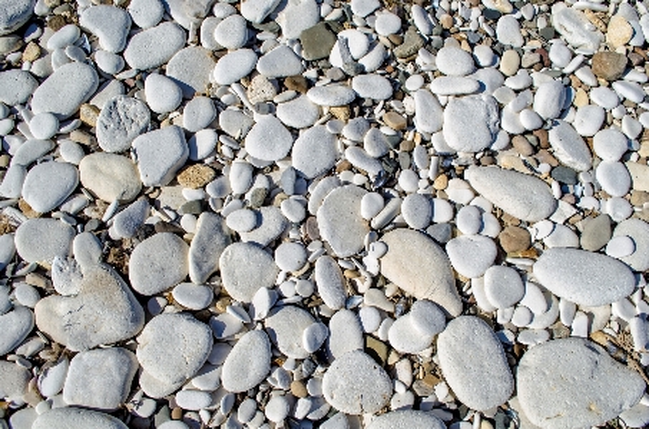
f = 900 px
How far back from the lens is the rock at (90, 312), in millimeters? 692
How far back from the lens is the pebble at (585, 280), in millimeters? 699
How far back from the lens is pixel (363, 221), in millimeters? 718
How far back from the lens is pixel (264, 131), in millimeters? 740
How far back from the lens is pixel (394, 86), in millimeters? 763
